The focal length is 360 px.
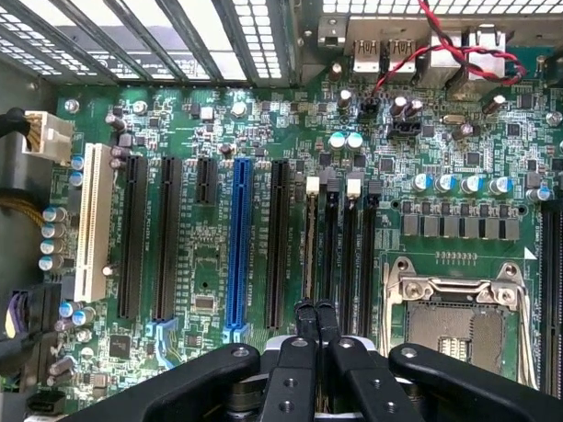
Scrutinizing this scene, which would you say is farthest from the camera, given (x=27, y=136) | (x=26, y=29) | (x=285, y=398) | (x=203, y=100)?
(x=203, y=100)

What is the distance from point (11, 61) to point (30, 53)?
0.058ft

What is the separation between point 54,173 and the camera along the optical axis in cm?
21.2

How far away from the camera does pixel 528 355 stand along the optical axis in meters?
0.18

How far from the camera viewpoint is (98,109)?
0.695 ft

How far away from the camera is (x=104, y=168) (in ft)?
0.65

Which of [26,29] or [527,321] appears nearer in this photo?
[26,29]

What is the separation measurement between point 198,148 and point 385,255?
4.71 inches

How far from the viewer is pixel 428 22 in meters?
0.17

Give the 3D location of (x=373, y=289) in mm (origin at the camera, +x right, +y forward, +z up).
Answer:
(49, 192, -42)

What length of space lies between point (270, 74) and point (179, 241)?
0.10 metres

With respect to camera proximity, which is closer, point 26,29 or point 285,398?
point 285,398

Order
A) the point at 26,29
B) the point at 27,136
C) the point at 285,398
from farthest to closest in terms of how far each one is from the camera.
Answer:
the point at 27,136
the point at 26,29
the point at 285,398

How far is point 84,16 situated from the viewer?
0.14 metres

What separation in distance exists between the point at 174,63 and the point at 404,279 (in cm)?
16.2

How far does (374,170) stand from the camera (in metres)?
0.20

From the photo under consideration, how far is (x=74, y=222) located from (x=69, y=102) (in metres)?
0.07

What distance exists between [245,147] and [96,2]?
9.5 cm

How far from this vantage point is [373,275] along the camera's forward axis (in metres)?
0.19

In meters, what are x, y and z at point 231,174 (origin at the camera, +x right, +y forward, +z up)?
(-0.028, 0.204, 0.021)

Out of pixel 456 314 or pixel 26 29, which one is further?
pixel 456 314

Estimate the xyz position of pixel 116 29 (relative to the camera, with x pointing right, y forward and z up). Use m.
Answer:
(-0.071, 0.154, 0.077)

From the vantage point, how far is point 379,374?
0.291ft
